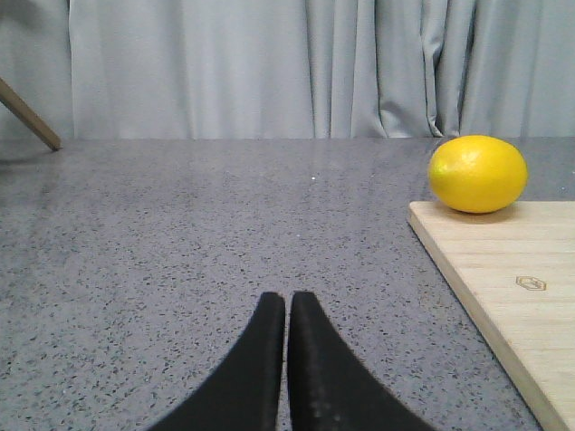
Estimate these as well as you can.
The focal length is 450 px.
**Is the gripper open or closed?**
The gripper looks closed, with its fingers together.

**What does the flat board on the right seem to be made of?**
It seems to be made of light-coloured wood.

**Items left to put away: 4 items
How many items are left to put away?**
4 items

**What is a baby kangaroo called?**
A joey

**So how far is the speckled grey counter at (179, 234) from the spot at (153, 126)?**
0.368 metres

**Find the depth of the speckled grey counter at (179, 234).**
0.388 metres

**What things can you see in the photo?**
A speckled counter, a pale board, a yellow rounded object, a pale curtain and dark gripper fingers

